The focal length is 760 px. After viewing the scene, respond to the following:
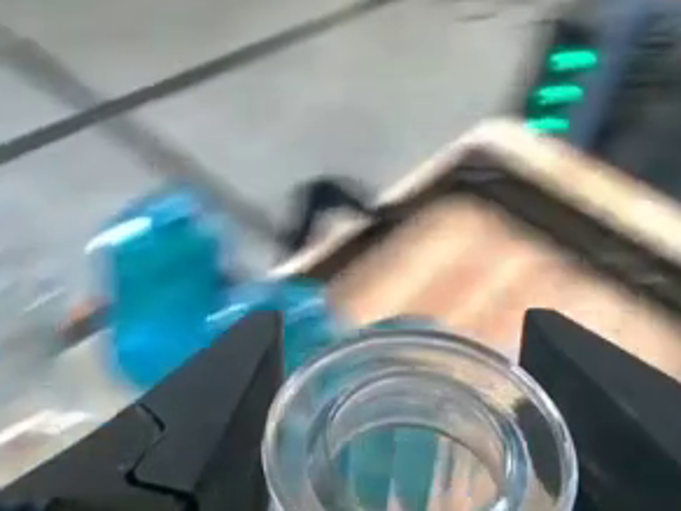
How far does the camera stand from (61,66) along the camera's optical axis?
2.435 meters

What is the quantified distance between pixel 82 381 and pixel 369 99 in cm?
233.9

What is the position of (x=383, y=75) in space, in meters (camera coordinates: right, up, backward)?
(0.160, 0.670, -2.787)

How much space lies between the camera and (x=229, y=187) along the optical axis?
7.010ft

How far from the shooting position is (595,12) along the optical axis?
7.343 ft

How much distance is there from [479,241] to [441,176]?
90 mm

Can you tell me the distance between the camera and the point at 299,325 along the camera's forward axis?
13.50 inches

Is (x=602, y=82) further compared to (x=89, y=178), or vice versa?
(x=89, y=178)

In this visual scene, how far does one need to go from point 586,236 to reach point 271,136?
167.4 centimetres

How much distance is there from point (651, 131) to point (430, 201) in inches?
84.22

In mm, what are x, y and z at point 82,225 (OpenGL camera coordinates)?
(-655, 78, -1921)

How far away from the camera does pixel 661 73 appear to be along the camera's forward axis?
259.7cm

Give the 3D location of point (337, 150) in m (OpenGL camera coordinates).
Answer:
(-0.011, 0.333, -2.381)

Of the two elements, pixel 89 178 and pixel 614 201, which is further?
pixel 89 178

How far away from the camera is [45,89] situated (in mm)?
2318

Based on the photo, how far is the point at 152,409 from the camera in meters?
0.074

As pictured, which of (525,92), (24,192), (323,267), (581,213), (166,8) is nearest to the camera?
(323,267)

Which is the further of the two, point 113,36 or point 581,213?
point 113,36

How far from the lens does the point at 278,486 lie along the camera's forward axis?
0.084 meters

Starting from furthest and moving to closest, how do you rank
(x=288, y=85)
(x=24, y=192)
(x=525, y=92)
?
(x=288, y=85), (x=525, y=92), (x=24, y=192)

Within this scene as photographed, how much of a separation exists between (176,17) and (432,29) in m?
1.076

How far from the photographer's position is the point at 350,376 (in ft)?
0.305
